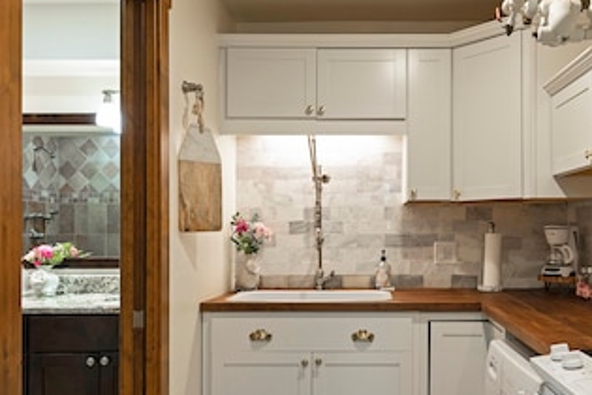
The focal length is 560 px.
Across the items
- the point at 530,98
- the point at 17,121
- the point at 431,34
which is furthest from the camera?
the point at 431,34

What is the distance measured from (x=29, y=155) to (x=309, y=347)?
195 cm

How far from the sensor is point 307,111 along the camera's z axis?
2.91 meters

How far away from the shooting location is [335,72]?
2.91m

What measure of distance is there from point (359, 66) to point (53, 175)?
1811 millimetres

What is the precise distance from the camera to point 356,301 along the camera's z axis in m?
2.50

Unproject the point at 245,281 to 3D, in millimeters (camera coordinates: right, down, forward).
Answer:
(-261, 467, 3132)

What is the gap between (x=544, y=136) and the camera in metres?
2.51

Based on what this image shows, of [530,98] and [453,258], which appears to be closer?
[530,98]

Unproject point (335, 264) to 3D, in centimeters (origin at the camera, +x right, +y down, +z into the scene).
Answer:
(24, 38, 314)

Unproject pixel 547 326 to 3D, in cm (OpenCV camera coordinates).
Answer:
(86, 44, 176)

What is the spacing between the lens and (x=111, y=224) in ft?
10.8

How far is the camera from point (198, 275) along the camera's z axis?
258 cm

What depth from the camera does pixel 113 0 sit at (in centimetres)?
327

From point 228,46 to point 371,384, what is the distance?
1822 millimetres

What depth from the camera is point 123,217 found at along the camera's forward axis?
6.90 ft

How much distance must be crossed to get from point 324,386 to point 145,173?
1209 millimetres

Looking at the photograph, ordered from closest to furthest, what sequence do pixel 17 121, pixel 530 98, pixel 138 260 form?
pixel 17 121, pixel 138 260, pixel 530 98

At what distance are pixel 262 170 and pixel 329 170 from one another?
382 millimetres

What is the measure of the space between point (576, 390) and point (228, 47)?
2390mm

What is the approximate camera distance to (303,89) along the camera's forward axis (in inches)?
115

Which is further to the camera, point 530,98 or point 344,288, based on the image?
point 344,288

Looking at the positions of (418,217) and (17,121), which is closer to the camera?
(17,121)
